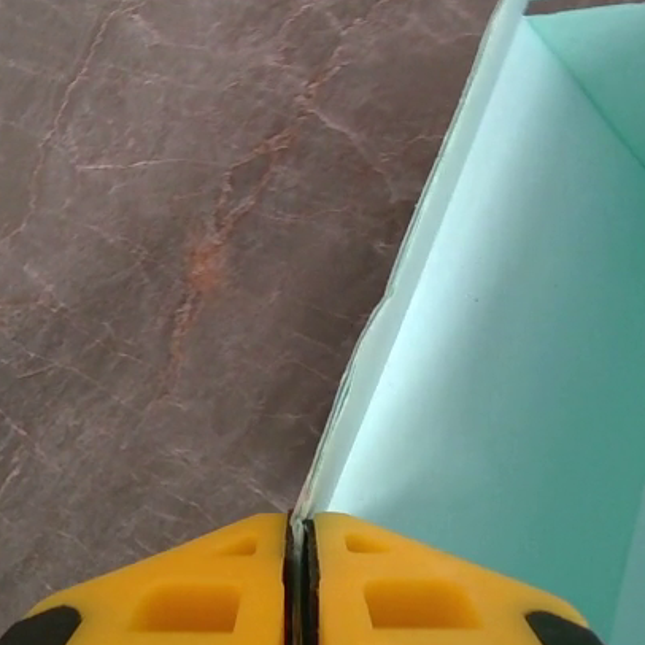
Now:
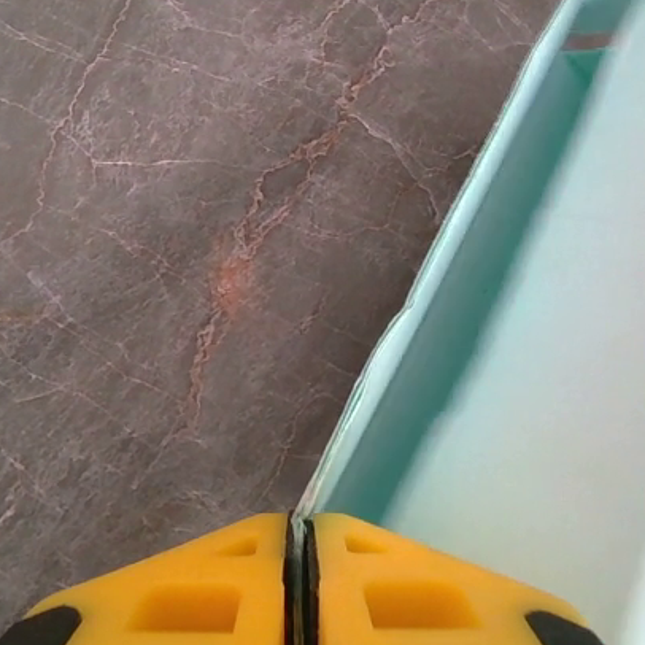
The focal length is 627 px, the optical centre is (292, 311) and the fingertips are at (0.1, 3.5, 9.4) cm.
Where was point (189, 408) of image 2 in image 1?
[170, 376]
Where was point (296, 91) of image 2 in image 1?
[257, 93]
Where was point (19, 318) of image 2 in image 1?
[18, 305]
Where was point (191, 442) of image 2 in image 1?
[173, 406]
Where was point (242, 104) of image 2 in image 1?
[209, 107]
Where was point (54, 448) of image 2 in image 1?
[52, 416]
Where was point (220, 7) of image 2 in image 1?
[186, 23]
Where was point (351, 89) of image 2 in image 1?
[309, 87]
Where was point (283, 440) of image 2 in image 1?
[256, 402]
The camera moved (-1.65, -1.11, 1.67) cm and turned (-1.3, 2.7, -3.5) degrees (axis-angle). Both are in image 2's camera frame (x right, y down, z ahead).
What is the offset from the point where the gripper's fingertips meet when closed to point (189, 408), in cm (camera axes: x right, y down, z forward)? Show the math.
Same point in image 1: (170, 376)
Lens distortion: small
Without the rotation = (170, 376) rotated by (1.3, -2.7, 3.5) degrees = (136, 354)
Disparity in y = 354 - 408 = -54 px
Pixels from centre = 354 - 311 = 43 px
Depth = (focal length * move down - pixels from centre * move ahead) / disparity = (627 * (-1.11) - 43 * 1.67) / (-54) = (-695.97 - 71.81) / (-54) = -767.78 / (-54) = 14.2 cm
Right of the camera = (x - centre x) * depth / focal length = (189 - 292) * 14.2 / 627 = -2.3 cm
Down from the camera = (y - centre y) * depth / focal length = (408 - 311) * 14.2 / 627 = 2.2 cm
From the fingertips = (right, down, depth) - fingertips = (-2.3, 2.2, 14.2) - (0.1, 3.5, 9.4) = (-2.4, -1.3, 4.8) cm
Between the fingers? no
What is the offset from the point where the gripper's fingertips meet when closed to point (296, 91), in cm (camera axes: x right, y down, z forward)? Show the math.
Same point in image 1: (257, 93)
Lens distortion: small
Without the rotation = (257, 93) rotated by (1.3, -2.7, 3.5) degrees = (241, 74)
Disparity in x = 241 - 296 = -55 px
Pixels from centre = 241 - 292 = -51 px
Depth = (focal length * move right - pixels from centre * move ahead) / disparity = (627 * (-1.65) - (-51) * 1.67) / (-55) = (-1034.55 - (-85.17)) / (-55) = -949.38 / (-55) = 17.3 cm
Right of the camera = (x - centre x) * depth / focal length = (296 - 292) * 17.3 / 627 = 0.1 cm
Down from the camera = (y - centre y) * depth / focal length = (91 - 311) * 17.3 / 627 = -6.1 cm
From the fingertips = (right, down, depth) - fingertips = (0.1, -6.1, 17.3) - (0.1, 3.5, 9.4) = (0.0, -9.6, 7.9) cm
Between the fingers? no
